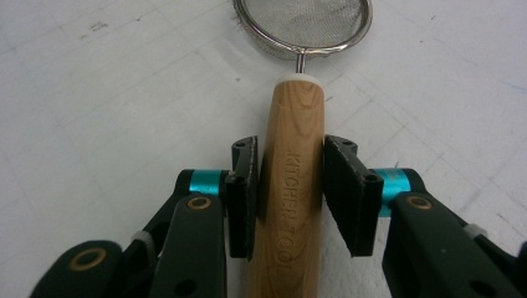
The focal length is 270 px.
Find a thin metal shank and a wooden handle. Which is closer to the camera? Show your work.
Thin metal shank: at (313, 51), depth ≈ 12.4 cm
Wooden handle: at (284, 263), depth ≈ 7.3 cm
Comparison: 7.3 < 12.4
Answer: wooden handle
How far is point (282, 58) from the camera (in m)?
0.137
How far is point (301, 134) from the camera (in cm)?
8.8
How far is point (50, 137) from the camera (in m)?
0.117
